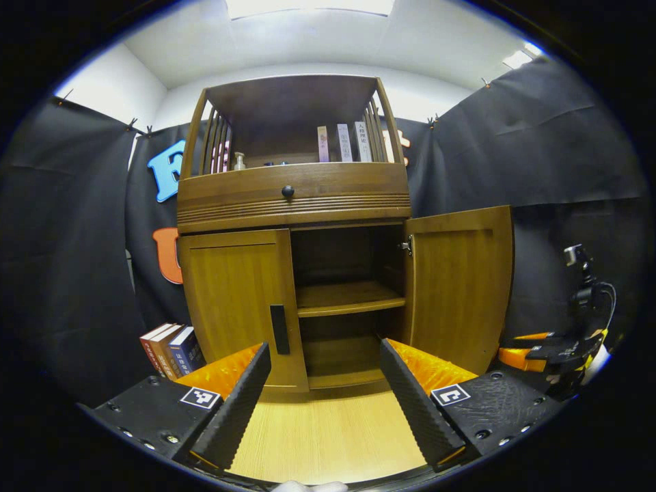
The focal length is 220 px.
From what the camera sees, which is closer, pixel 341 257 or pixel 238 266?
pixel 238 266

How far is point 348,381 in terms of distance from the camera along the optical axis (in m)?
0.53

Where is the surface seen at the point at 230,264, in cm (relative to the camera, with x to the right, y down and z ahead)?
(-21.6, 4.5, 45.0)

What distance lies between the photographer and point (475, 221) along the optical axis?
11.29 inches

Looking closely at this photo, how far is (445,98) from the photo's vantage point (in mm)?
1112

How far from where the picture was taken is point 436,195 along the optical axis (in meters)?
1.12

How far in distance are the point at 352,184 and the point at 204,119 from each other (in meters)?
1.03

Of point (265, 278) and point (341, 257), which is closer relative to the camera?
point (265, 278)

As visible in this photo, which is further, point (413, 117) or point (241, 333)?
point (413, 117)

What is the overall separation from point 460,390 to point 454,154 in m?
1.34

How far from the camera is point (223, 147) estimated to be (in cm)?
67.2

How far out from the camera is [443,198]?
1.12 metres

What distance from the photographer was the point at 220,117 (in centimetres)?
61.4

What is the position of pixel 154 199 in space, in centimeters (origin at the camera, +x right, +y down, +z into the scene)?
(-87.3, -27.0, 81.8)

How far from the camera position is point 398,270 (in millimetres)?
565

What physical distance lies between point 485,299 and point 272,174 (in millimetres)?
503

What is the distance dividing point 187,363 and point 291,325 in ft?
1.17
